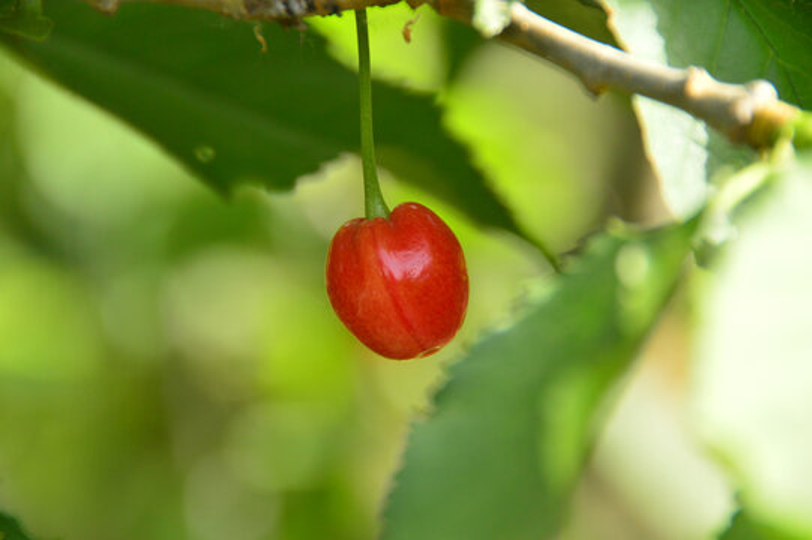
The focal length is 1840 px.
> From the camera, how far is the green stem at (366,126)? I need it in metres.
0.248
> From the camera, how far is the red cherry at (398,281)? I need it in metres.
0.250
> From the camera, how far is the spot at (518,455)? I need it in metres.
0.196
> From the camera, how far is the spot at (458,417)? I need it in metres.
0.202
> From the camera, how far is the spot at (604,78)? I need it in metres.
0.212
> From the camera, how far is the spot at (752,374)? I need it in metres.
0.179
